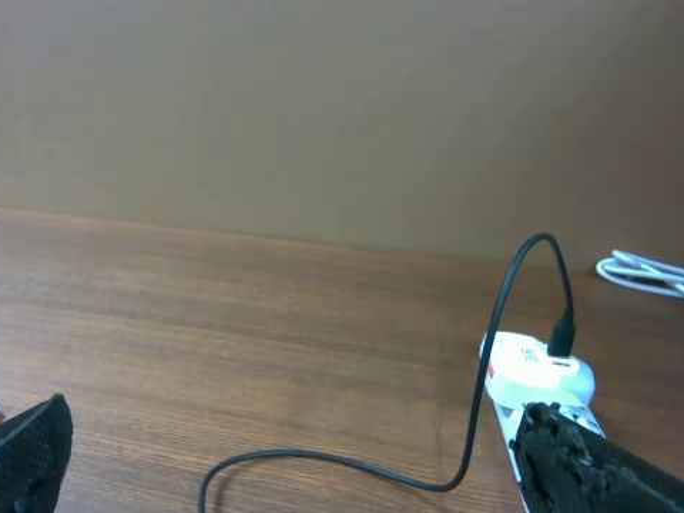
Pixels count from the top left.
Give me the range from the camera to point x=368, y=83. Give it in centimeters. ~56.3 cm
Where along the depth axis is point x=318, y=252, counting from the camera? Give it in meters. ~0.622 m
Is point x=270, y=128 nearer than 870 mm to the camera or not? yes
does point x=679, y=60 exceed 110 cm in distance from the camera no
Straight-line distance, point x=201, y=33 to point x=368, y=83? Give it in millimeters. ~211 mm
